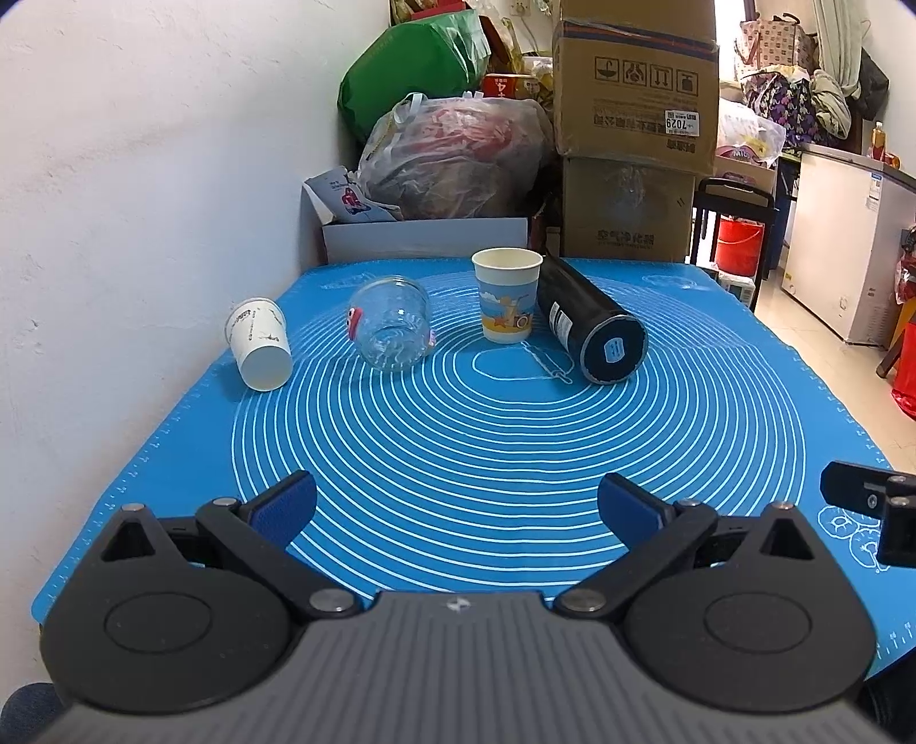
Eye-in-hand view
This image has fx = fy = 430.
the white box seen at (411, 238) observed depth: 27.2 inches
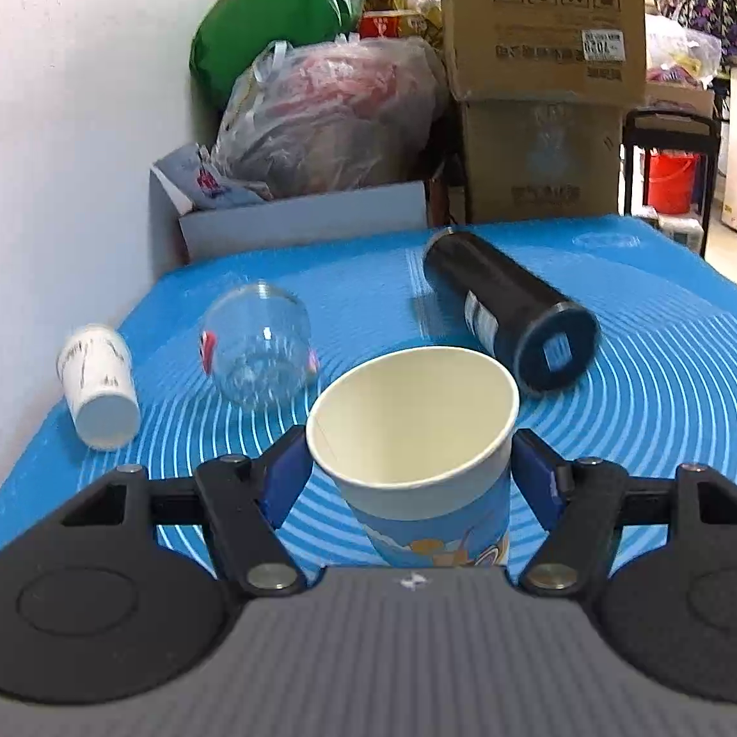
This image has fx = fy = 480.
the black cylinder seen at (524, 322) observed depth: 11.4 inches
